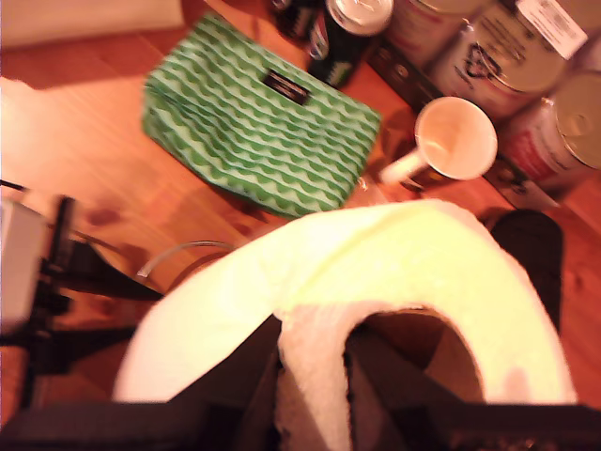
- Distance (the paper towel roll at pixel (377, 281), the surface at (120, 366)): 0.36 metres.
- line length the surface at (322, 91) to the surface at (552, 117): 0.23 metres.
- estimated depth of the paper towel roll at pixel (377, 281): 0.10 metres.
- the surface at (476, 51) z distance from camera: 0.40 metres.
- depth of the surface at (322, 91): 0.46 metres.
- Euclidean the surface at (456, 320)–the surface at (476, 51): 0.37 metres.
